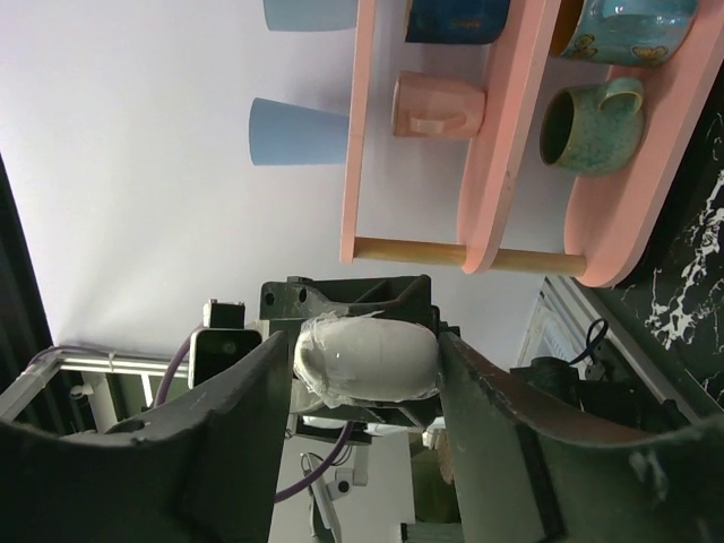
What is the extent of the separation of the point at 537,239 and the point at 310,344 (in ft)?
2.264

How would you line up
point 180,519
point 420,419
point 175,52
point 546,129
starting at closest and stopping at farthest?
1. point 180,519
2. point 420,419
3. point 546,129
4. point 175,52

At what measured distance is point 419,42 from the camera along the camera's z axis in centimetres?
52.2

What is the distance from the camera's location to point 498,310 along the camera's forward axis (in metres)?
0.833

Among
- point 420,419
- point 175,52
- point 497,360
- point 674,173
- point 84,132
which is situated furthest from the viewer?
point 497,360

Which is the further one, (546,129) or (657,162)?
(546,129)

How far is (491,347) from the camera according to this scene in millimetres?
877

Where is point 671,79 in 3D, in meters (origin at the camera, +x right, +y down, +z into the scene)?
(0.317, -0.205, 0.456)

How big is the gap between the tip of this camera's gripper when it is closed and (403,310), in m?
0.039

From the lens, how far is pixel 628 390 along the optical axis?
19.69 inches

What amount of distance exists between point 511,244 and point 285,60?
1.500 feet

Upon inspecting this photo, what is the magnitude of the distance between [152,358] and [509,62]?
812 millimetres

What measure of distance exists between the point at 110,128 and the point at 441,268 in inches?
22.46

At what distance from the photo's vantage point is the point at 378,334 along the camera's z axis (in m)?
0.129

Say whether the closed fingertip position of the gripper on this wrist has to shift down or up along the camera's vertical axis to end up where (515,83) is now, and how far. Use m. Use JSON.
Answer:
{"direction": "up", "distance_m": 0.219}

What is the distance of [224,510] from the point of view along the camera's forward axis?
3.04 inches

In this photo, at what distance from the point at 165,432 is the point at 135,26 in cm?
69.6

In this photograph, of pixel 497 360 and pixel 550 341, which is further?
pixel 497 360

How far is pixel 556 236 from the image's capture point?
2.440ft

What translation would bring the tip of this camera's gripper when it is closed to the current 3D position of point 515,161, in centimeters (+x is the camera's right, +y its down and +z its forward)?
(15.7, -13.9, 31.1)

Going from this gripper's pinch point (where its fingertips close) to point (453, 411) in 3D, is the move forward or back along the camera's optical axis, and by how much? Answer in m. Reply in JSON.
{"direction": "back", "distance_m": 0.036}

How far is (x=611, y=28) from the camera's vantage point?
1.407 feet

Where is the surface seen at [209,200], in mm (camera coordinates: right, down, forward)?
(-253, -122, 713)

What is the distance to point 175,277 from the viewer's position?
78.9 centimetres

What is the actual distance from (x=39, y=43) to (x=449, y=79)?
55.8 cm

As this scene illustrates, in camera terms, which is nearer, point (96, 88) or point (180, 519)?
point (180, 519)

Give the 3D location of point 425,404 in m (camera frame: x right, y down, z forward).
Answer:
(0.026, 0.057, 0.196)
